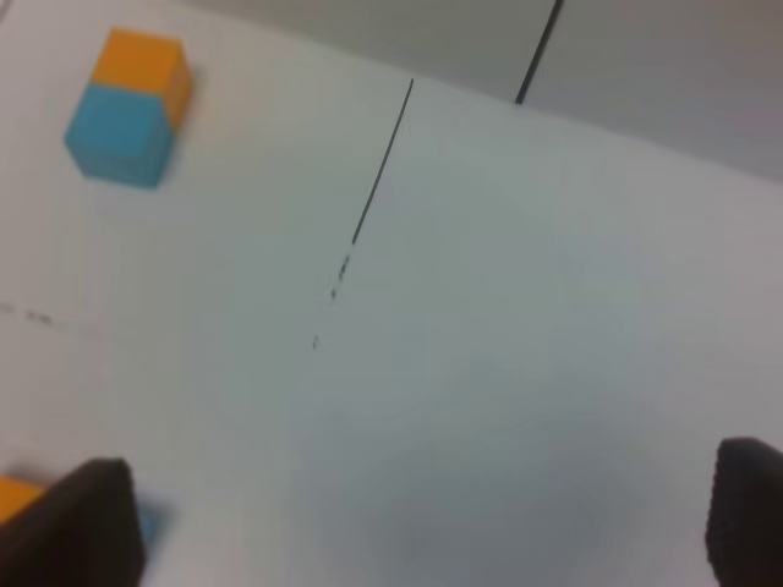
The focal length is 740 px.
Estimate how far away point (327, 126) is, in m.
0.454
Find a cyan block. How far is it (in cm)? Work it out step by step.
Location: (118, 137)
Endpoints: (70, 125), (171, 145)
Span in the image = √((171 - 70)² + (145 - 125)²) = 103 px
Physical span ≈ 5.6 cm
Depth = focal length · physical span / span in the image = 740 · 5.6 / 103 = 40.2 cm
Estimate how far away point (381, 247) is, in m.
0.424
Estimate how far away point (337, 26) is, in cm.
46.8
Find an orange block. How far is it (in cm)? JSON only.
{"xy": [140, 61], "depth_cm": 41.8}
